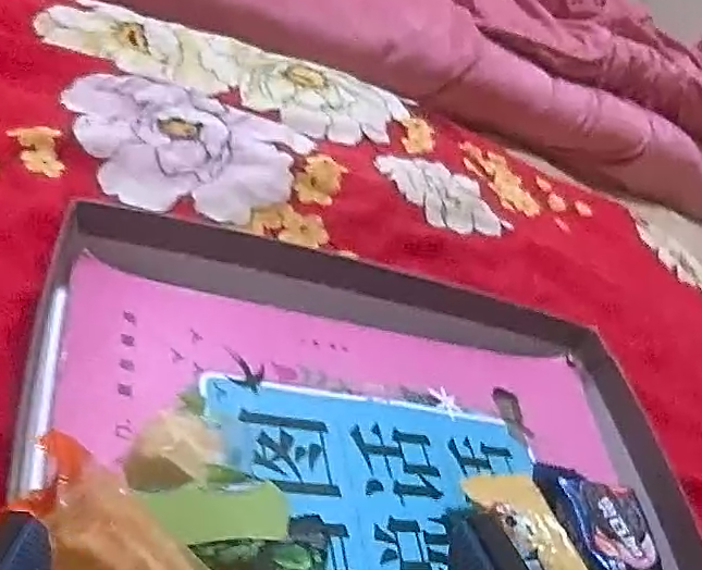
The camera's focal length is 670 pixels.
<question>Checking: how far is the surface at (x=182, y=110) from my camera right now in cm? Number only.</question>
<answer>40.7</answer>
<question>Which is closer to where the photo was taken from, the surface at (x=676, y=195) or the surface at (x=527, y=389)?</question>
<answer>surface at (x=527, y=389)</answer>
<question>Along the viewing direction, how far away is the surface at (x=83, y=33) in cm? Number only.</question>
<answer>45.6</answer>
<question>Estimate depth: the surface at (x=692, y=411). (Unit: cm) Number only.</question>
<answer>41.8</answer>
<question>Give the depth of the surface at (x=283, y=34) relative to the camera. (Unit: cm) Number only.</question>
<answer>59.6</answer>
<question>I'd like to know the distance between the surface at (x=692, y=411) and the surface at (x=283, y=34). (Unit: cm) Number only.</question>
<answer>46.9</answer>
